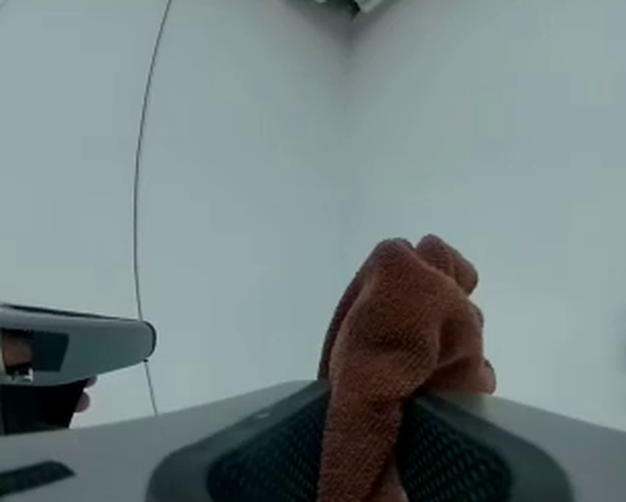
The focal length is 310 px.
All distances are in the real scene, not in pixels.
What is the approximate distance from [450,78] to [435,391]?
1159mm

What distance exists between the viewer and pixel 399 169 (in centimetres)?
109.9

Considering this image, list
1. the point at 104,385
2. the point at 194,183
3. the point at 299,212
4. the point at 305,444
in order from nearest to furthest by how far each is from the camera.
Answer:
1. the point at 305,444
2. the point at 104,385
3. the point at 194,183
4. the point at 299,212

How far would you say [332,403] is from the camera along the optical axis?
96 millimetres

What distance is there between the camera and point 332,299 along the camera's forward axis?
1307 millimetres

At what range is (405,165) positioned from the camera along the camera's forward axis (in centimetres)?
107.3

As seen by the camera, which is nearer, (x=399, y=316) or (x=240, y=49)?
(x=399, y=316)

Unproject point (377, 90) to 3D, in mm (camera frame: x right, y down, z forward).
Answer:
(274, -735, 1272)

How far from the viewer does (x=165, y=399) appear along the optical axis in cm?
91.8

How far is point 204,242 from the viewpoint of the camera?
1051 mm

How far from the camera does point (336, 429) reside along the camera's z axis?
0.306 feet

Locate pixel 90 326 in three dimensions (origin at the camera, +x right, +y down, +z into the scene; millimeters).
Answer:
(-111, 38, 140)

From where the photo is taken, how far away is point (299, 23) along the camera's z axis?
1354 millimetres

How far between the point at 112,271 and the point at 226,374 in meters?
0.49

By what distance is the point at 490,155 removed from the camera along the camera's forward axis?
0.78 metres

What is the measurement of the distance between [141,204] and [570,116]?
4.197ft

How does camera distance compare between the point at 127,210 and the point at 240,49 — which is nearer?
the point at 127,210

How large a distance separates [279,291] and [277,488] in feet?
3.65

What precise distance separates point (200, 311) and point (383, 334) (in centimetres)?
102.5

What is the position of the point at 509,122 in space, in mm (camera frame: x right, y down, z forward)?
(559, -373, 729)

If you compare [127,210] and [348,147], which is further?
[348,147]

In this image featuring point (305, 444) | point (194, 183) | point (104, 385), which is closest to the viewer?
point (305, 444)

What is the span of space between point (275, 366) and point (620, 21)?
1560 millimetres
